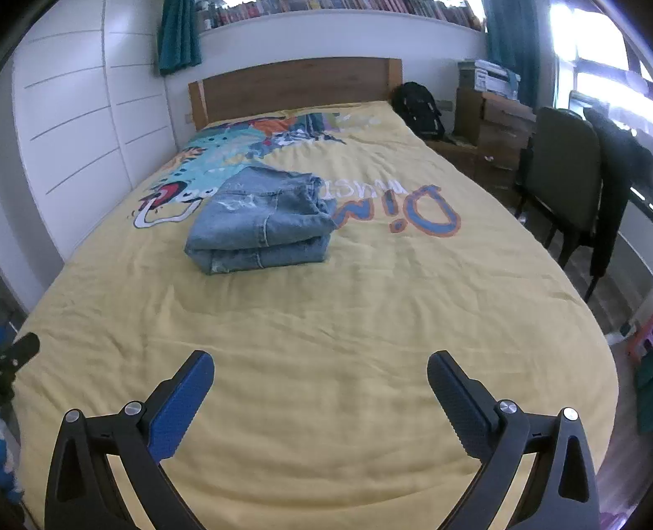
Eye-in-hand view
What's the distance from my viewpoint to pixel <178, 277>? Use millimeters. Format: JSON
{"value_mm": 401}
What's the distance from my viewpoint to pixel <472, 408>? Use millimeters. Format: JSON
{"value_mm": 64}
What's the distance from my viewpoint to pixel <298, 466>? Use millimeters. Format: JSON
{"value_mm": 187}
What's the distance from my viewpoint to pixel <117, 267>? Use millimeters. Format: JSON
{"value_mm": 445}
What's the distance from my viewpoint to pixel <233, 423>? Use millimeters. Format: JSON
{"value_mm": 218}
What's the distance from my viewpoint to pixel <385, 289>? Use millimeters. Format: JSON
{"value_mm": 351}
